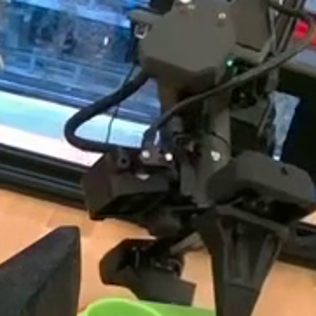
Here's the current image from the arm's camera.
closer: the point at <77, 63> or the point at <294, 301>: the point at <294, 301>
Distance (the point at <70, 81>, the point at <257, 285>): 120.8 inches
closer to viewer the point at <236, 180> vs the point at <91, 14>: the point at <236, 180>
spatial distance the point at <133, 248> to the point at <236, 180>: 5.1 inches
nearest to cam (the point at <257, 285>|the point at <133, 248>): the point at <257, 285>
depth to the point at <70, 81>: 131.2 inches
